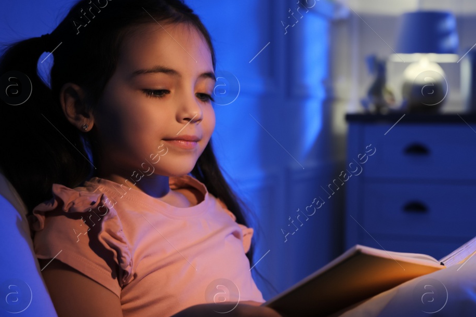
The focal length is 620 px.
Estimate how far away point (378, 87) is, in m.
2.87
